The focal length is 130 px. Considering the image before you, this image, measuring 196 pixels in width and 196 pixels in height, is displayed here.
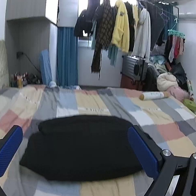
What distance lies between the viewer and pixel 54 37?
162.5 cm

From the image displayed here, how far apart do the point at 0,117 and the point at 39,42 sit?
3.870ft

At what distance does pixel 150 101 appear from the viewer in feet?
3.86

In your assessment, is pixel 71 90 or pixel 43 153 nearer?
pixel 43 153

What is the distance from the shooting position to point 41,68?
45.76 inches

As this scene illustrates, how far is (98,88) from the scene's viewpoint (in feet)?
9.11

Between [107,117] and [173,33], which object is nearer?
[107,117]

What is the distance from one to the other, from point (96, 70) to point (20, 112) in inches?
49.06

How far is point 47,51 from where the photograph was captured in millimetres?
1362

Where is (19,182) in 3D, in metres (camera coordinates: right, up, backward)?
(-0.276, -0.338, -0.325)

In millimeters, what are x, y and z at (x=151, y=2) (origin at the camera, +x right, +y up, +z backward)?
(1148, 1762, -1700)

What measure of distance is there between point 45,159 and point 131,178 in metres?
0.37

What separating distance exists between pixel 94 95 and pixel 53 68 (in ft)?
3.76

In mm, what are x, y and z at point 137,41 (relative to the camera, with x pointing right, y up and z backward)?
(620, 817, -1665)

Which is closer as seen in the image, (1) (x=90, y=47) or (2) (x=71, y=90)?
(2) (x=71, y=90)

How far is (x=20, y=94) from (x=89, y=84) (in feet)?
6.42

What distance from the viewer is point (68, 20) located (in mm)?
1879

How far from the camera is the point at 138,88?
2.31 m

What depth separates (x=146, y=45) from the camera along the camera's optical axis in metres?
1.54

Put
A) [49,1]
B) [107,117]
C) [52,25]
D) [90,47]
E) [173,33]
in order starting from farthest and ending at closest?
[90,47], [173,33], [52,25], [49,1], [107,117]

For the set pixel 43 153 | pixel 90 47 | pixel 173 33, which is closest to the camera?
pixel 43 153

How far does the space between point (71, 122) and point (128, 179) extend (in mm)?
380

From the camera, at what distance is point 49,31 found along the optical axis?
1324 mm
